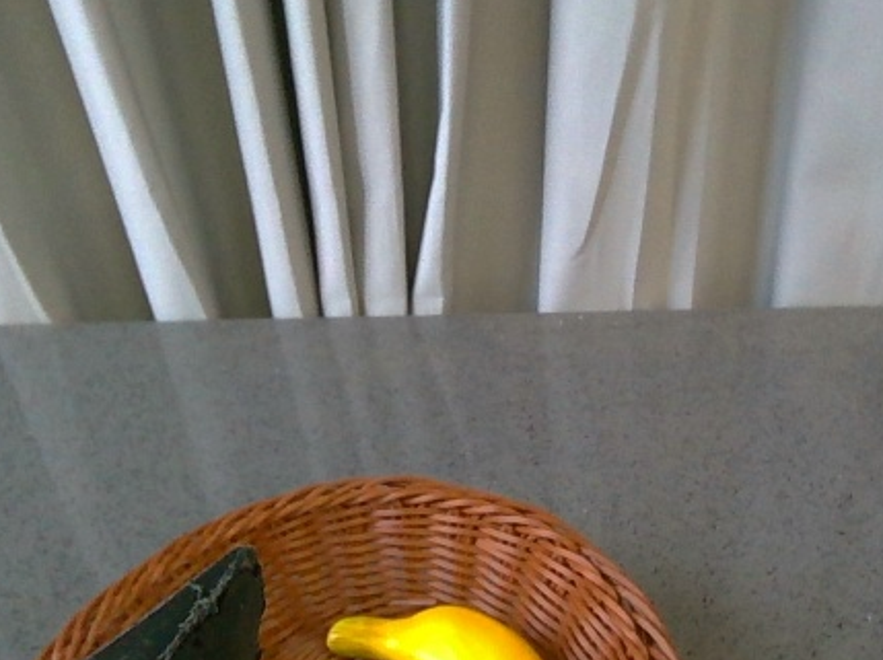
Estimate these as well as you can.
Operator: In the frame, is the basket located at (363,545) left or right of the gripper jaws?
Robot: left
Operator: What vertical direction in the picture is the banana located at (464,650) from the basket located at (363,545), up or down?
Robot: down
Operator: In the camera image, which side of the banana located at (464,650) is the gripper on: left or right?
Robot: right
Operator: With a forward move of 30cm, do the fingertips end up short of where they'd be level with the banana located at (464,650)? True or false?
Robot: false
